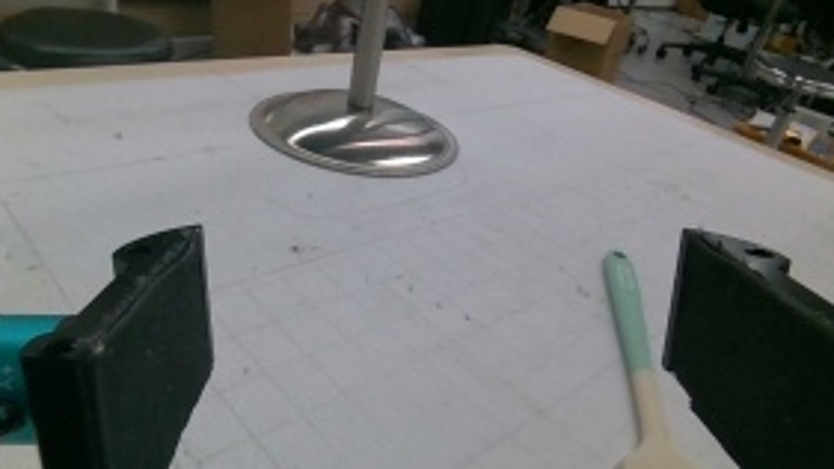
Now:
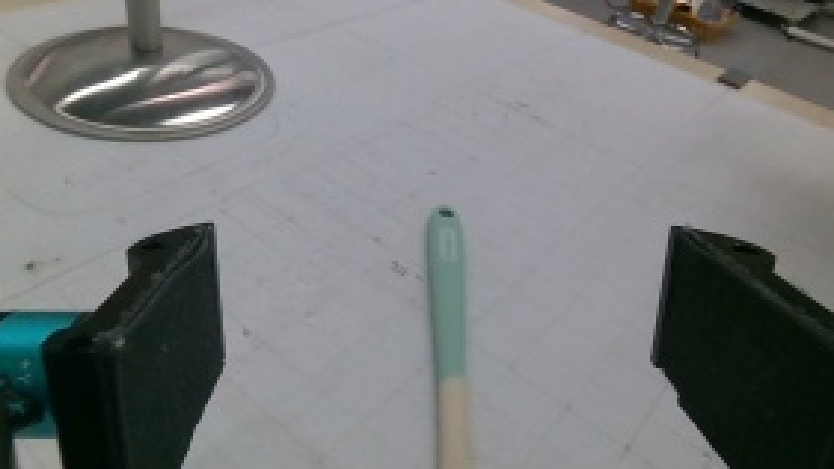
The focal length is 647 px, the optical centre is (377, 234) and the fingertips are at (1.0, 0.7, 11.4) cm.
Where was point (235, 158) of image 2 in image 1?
[437, 196]
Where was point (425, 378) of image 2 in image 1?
[618, 370]
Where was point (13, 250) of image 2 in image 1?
[280, 237]
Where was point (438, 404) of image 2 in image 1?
[631, 389]
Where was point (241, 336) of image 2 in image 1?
[462, 320]
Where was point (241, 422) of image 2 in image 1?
[475, 378]
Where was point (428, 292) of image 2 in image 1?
[611, 310]
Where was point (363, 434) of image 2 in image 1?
[573, 400]
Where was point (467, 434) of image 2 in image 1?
[660, 412]
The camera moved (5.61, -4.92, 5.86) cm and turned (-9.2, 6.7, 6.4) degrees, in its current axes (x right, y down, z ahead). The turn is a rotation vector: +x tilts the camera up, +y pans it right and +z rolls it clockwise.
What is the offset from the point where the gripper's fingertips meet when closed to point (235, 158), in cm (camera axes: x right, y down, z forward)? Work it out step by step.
In image 1: (437, 196)
Lens distortion: small
Corrected for the turn = (437, 196) rotated by (9.2, -6.7, -6.4) degrees = (351, 88)
Parallax in x = 351 - 235 = 116 px
Pixels from centre = 351 - 377 = -26 px
Depth = (focal length × move right - pixels from centre × move ahead) / parallax = (647 × 5.61 - (-26) × 5.86) / 116 = (3629.67 - (-152.36)) / 116 = 3782.03 / 116 = 32.6 cm
Right of the camera = (x - centre x) × depth / focal length = (235 - 377) × 32.6 / 647 = -7.2 cm
Down from the camera = (y - centre y) × depth / focal length = (158 - 234) × 32.6 / 647 = -3.8 cm
From the fingertips = (right, down, depth) - fingertips = (-7.2, -3.8, 32.6) - (1.0, 0.7, 11.4) = (-8.2, -4.5, 21.2) cm
Between the fingers? no
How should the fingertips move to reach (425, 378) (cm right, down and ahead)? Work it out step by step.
In image 1: (618, 370)
Lens distortion: small
Corrected for the turn = (618, 370) rotated by (9.2, -6.7, -6.4) degrees = (539, 239)
Parallax in y = 239 - 378 = -139 px
Pixels from centre = 239 - 234 = 5 px
Depth = (focal length × move down - pixels from centre × move ahead) / parallax = (647 × (-4.92) - 5 × 5.86) / (-139) = (-3183.24 - 29.3) / (-139) = -3212.54 / (-139) = 23.1 cm
Right of the camera = (x - centre x) × depth / focal length = (425 - 377) × 23.1 / 647 = 1.7 cm
Down from the camera = (y - centre y) × depth / focal length = (378 - 234) × 23.1 / 647 = 5.1 cm
From the fingertips = (right, down, depth) - fingertips = (1.7, 5.1, 23.1) - (1.0, 0.7, 11.4) = (0.7, 4.4, 11.7) cm
Between the fingers? no
